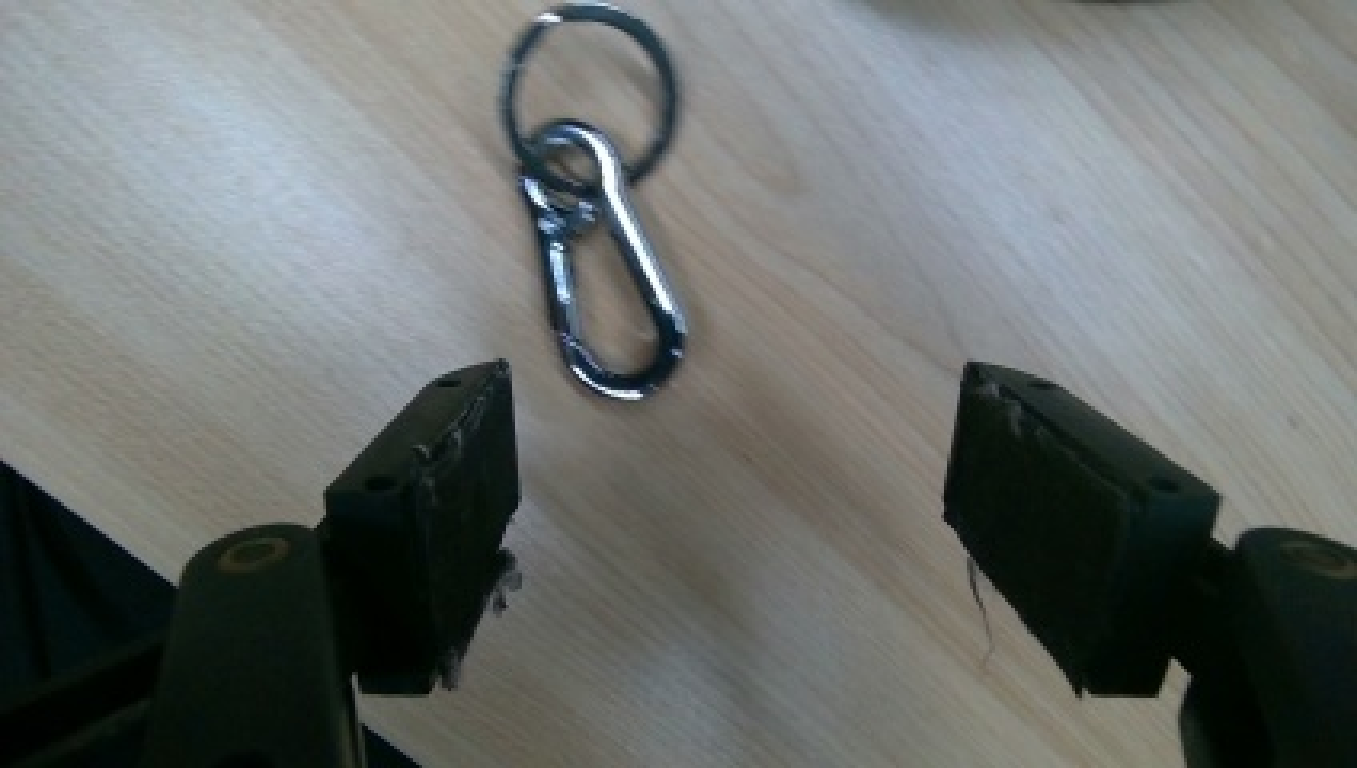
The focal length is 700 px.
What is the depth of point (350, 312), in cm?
12.4
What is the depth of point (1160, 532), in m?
0.065
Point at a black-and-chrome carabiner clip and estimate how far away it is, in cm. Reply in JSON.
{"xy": [600, 200], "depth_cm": 12.1}
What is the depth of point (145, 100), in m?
0.116
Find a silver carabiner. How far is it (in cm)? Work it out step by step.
Pixel: (561, 219)
Endpoints: (550, 279), (648, 240)
Span in the image = sqrt((648 - 550)^2 + (279 - 240)^2) = 105 px
True span ≈ 1.8 cm
Distance from the camera = focal length * true span / span in the image = 700 * 1.8 / 105 = 12.0 cm
